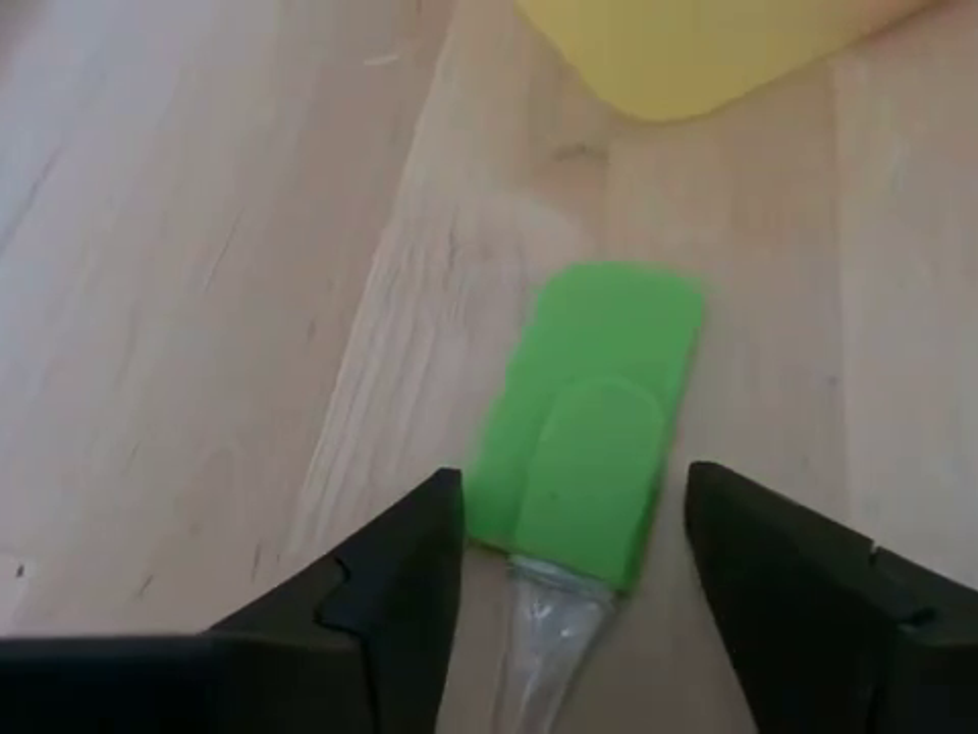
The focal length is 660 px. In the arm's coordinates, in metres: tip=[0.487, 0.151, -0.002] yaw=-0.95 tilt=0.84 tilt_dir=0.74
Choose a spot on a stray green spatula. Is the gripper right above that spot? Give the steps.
Stray green spatula: at (561, 482)
Where the gripper would land: (572, 490)
Error right in the image ≈ -0.001 m
Error up in the image ≈ 0.000 m
Image right, in the arm's axes = (cos(yaw), sin(yaw)) = (cos(-0.95), sin(-0.95)) = (0.582, -0.813)
Image up, in the arm's axes = (-sin(yaw), cos(yaw)) = (0.813, 0.582)
Move = error right × image right + error up × image up = -0.001 × (0.582, -0.813) + 0.000 × (0.813, 0.582) = (-0.001, 0.001) m
New position = tip + move = (0.487, 0.151) + (-0.001, 0.001) = (0.486, 0.152) m
Length of the move = √((-0.001)² + 0.001²) = 0.001 m
Lined up (within 0.02 m)? 0.001 < 0.02, so yes
